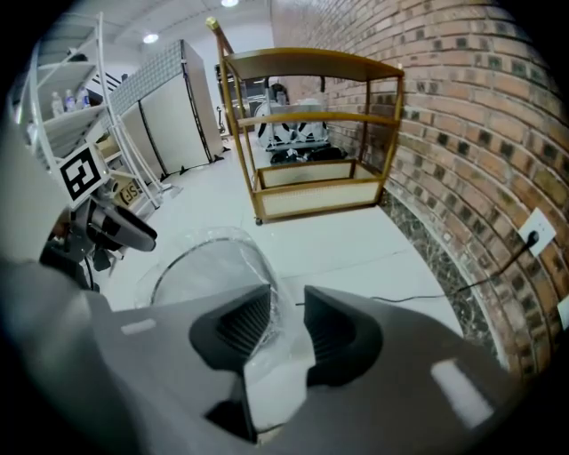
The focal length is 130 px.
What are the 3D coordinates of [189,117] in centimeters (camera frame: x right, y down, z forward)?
(-121.2, -132.8, 120.3)

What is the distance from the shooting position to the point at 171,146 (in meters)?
1.391

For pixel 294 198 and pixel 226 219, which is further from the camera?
pixel 226 219

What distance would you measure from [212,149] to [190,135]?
38.6cm

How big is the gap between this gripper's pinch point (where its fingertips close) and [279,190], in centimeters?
47.0

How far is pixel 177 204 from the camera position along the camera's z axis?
0.933 m

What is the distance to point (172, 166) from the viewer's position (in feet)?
5.244

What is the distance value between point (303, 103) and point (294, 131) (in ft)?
0.938

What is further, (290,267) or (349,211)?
(349,211)

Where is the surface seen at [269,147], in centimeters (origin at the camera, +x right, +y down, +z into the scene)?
(-15.6, -70.9, 114.3)

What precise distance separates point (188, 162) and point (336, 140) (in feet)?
6.383

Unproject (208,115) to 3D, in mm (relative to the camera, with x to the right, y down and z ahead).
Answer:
(-1161, -1602, 1513)

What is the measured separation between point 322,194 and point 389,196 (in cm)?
37.1

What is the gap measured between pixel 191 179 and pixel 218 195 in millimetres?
750

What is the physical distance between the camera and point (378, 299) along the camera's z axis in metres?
0.347

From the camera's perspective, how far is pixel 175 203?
949mm

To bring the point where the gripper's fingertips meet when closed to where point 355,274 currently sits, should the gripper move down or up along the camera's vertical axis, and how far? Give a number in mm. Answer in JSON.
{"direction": "down", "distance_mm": 126}

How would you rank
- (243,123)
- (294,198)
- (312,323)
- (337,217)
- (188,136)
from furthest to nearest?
(188,136) > (337,217) > (294,198) > (243,123) > (312,323)

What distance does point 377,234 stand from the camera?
54.4 centimetres

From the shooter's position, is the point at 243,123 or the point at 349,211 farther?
the point at 349,211

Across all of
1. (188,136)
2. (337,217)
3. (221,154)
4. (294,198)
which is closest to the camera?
(294,198)

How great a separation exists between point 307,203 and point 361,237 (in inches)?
11.21

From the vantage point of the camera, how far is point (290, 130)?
110.2 centimetres

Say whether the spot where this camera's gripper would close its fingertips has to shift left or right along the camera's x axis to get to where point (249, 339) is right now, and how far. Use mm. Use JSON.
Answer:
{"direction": "left", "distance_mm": 20}

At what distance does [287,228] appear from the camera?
2.037 feet

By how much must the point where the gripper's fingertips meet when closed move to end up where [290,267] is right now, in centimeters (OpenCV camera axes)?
(2.0, 10.9, 37.1)

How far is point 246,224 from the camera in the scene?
0.669 m
